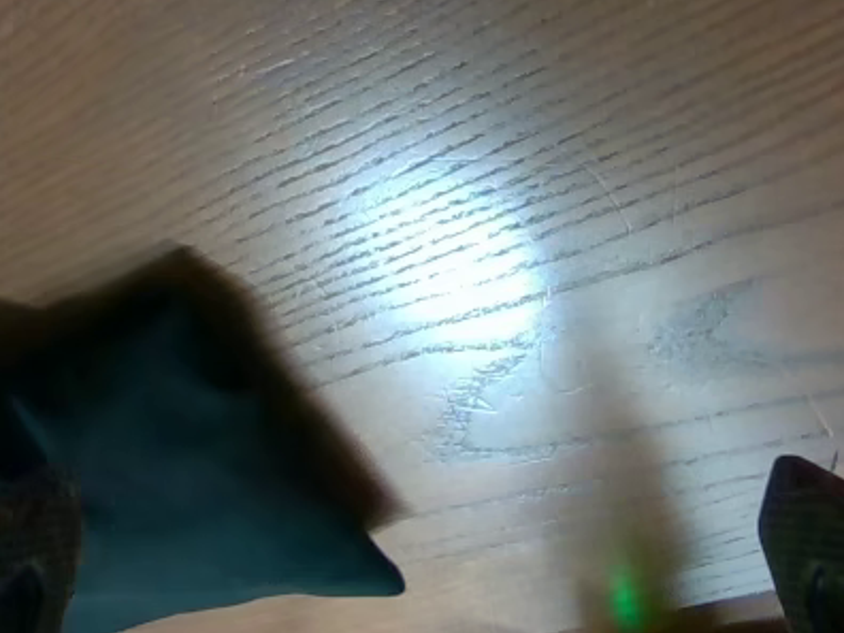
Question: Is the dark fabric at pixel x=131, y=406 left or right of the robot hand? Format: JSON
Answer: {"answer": "left"}

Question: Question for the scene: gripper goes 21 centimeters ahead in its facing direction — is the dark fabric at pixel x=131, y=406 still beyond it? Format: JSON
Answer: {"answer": false}

